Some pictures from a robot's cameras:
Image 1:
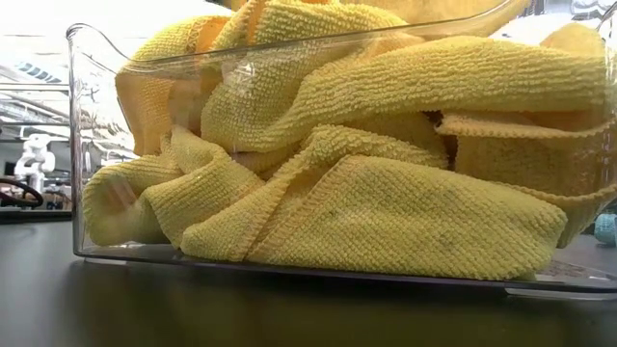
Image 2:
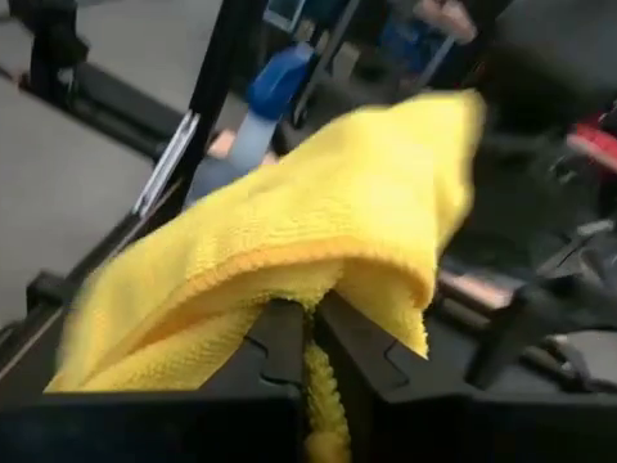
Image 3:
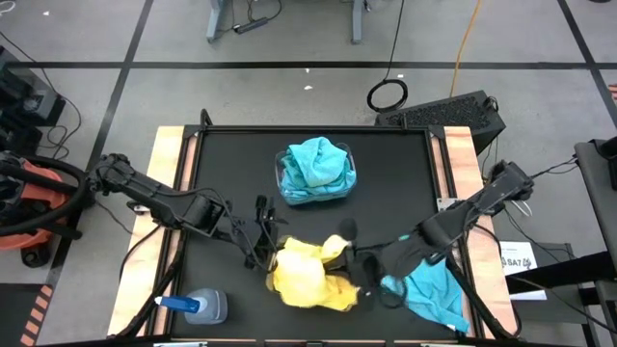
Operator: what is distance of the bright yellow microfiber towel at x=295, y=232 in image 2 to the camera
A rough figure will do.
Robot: 9 centimetres.
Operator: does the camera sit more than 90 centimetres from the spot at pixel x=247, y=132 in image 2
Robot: No.
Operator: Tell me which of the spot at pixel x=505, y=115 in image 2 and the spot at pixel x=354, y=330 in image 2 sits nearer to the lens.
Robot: The spot at pixel x=354, y=330 in image 2, I think.
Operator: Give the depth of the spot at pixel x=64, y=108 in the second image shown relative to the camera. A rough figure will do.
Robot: Close to 59 centimetres.
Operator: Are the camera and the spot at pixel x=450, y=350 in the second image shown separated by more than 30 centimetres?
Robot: Yes.
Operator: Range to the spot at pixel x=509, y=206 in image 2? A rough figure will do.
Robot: Approximately 20 centimetres.
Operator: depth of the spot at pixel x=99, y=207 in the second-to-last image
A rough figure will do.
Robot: It's 143 centimetres away.
